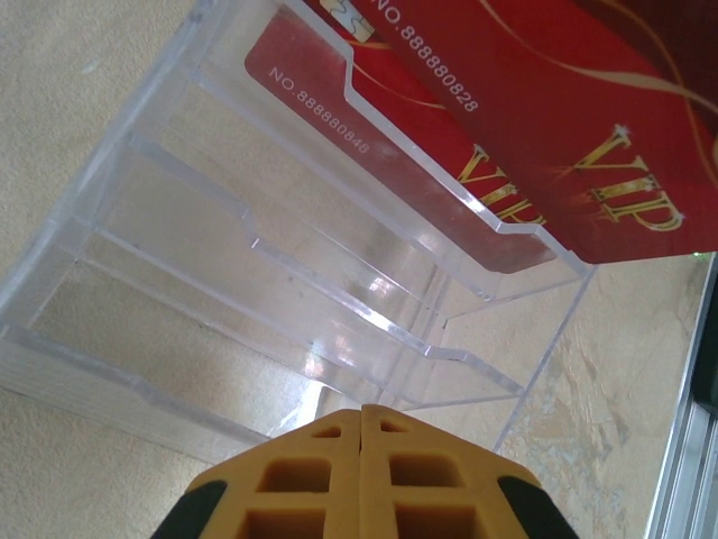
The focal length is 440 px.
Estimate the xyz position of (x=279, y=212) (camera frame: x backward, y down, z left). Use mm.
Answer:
(-130, -16, 22)

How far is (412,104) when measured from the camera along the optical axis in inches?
3.28

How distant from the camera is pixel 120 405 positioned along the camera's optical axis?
0.11m

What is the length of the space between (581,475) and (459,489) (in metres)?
0.18

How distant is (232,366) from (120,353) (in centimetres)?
2.9

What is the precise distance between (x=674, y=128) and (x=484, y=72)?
36 mm

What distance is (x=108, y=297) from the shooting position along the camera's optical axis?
10.8 cm

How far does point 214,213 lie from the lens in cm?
12.1

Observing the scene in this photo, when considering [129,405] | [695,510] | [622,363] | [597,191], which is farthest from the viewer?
[695,510]

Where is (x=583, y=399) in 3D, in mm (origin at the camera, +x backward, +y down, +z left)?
(-200, 61, -106)

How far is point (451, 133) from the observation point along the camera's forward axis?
85mm

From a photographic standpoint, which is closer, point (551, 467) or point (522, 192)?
point (522, 192)

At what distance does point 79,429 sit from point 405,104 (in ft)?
0.35

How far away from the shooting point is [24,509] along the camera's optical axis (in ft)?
0.32

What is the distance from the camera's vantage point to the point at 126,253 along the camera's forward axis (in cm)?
11.0

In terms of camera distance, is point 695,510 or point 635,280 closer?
point 635,280

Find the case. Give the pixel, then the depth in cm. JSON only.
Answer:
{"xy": [224, 225], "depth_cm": 12.2}

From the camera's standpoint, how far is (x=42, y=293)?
0.332 ft
